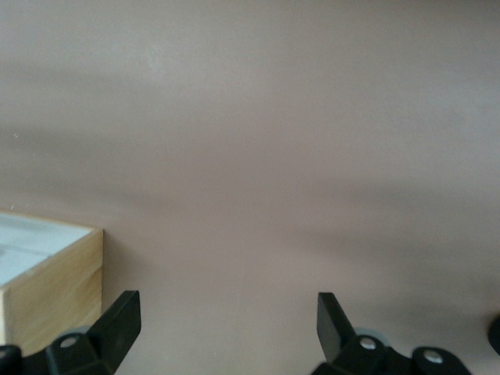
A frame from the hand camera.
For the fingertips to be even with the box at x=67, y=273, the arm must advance 30 centimetres.
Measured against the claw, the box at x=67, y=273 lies left.
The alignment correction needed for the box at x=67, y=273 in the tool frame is 28 centimetres to the left and 11 centimetres down.
